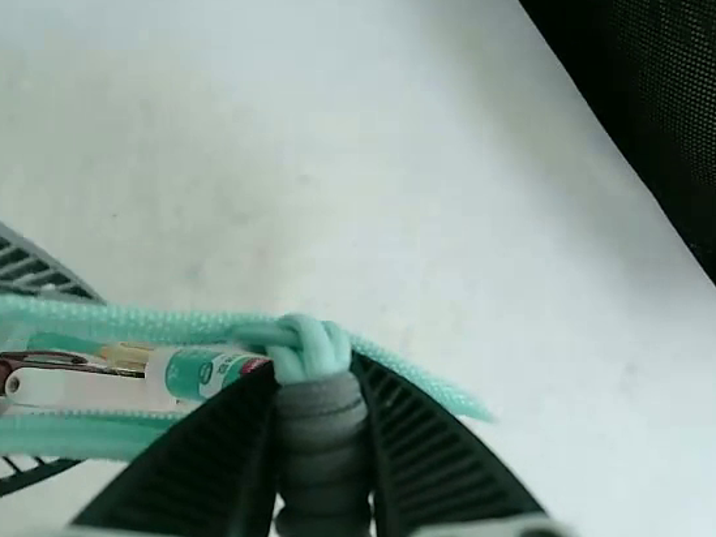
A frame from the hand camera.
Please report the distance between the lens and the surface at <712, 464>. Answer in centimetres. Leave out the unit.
39.7
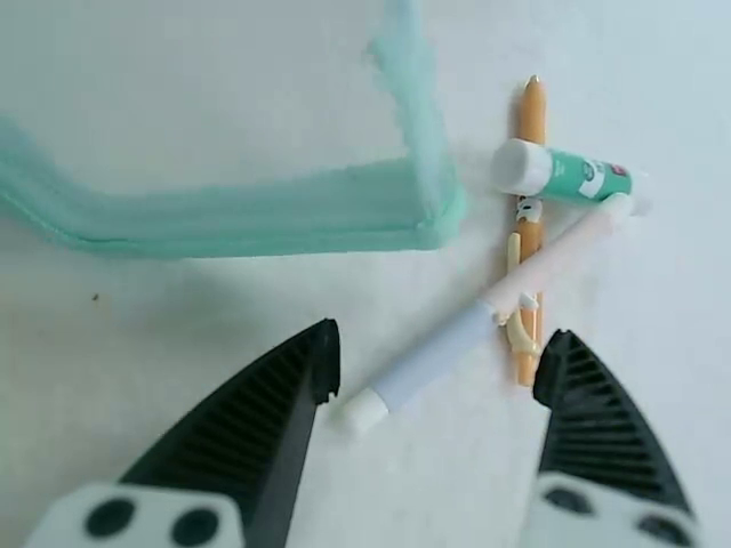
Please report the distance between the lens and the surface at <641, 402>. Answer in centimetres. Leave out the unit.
20.5
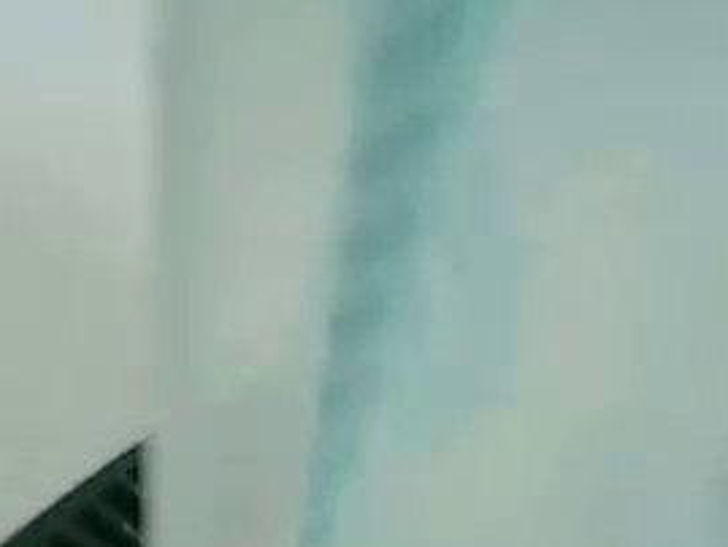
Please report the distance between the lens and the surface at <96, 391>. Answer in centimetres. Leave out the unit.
27.3
